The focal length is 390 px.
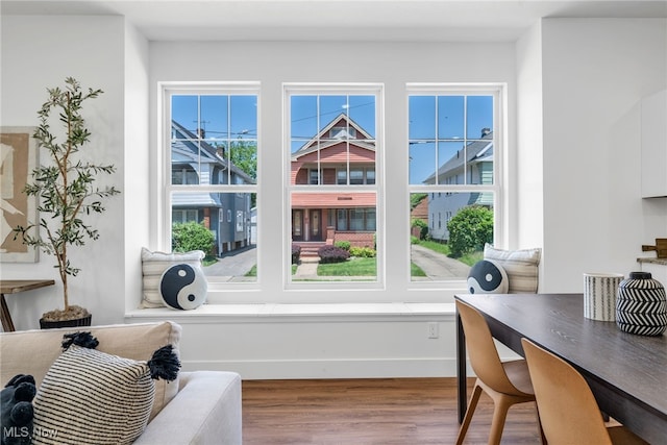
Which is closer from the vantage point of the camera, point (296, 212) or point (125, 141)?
point (125, 141)

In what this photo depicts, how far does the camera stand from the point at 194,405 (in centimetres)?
130

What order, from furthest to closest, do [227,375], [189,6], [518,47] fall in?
[518,47]
[189,6]
[227,375]

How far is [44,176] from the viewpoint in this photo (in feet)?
9.35

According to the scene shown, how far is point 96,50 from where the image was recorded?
3.00 meters

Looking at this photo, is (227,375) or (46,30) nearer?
(227,375)

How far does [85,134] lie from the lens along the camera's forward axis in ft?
9.18

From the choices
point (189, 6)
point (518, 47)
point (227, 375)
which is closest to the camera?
point (227, 375)

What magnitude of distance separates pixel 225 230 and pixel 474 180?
7.59ft

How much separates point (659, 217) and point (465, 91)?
6.04ft

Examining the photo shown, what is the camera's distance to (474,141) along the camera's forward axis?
142 inches

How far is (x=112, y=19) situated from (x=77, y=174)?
1214 mm

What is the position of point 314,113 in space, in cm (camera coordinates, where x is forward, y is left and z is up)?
(357, 18, 99)

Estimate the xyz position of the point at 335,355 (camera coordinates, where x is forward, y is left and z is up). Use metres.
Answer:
(3.06, -0.01, -1.04)

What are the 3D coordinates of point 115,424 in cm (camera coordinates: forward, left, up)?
(110, 61, -57)

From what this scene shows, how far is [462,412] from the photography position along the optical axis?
7.30 feet

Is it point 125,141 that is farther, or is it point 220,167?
point 220,167

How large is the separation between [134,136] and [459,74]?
9.13 ft

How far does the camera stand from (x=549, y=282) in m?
3.07

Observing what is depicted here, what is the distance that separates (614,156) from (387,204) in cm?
181

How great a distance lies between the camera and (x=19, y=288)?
8.70 ft

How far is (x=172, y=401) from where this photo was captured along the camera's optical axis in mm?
1336

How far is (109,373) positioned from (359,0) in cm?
276
